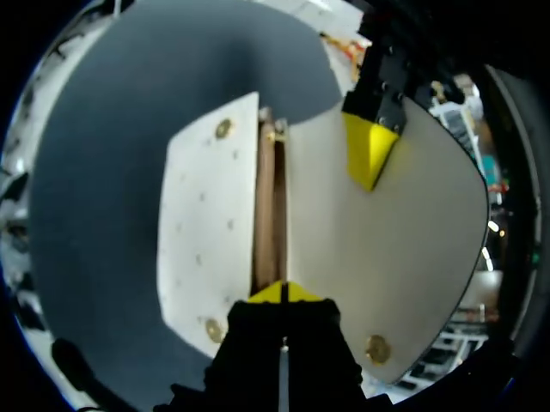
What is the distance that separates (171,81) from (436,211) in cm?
34.3

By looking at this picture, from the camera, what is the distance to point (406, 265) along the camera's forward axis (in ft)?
0.240

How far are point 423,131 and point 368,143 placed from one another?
0.104 feet

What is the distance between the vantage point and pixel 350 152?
0.097 m

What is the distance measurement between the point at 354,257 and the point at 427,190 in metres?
0.059

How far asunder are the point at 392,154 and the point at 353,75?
9.892 feet

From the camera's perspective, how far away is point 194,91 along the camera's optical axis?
0.212m

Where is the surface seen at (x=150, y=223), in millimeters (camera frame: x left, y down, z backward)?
(157, 12, -176)

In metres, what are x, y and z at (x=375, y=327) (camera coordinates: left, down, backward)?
(-0.055, 0.067, -0.082)

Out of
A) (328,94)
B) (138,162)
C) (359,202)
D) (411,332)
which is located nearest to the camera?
(411,332)

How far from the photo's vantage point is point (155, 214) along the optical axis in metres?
0.180

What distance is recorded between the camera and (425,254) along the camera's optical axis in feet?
0.212

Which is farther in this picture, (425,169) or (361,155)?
(361,155)

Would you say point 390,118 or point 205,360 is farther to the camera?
point 205,360

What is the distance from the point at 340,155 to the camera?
115 mm

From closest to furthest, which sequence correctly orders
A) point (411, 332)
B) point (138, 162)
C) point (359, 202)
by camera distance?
point (411, 332), point (359, 202), point (138, 162)

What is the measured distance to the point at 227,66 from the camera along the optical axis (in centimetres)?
24.4

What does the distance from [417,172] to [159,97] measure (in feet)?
1.009

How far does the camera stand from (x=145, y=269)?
0.165 metres

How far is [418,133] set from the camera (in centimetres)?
6.7

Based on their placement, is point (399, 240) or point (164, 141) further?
point (164, 141)

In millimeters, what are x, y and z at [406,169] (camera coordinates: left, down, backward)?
(-64, -22, -77)

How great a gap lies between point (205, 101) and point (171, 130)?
0.072 m
